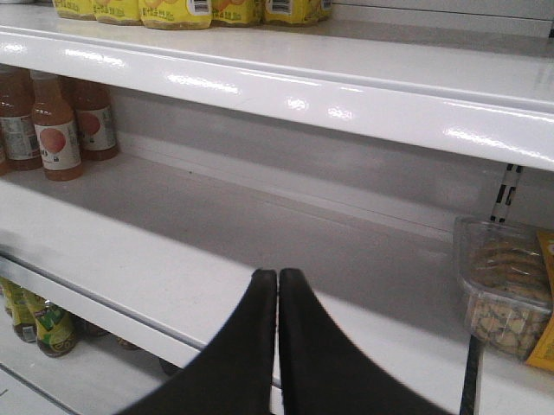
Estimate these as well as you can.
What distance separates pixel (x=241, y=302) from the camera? 0.094 m from the camera.
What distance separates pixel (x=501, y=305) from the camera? 0.418 m from the camera.
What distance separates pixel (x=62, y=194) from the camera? 0.746 m from the camera.
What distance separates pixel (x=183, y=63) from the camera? 0.307 m from the camera.
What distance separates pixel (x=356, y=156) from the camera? 0.659 m from the camera.
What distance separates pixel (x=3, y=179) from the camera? 0.786 m from the camera.
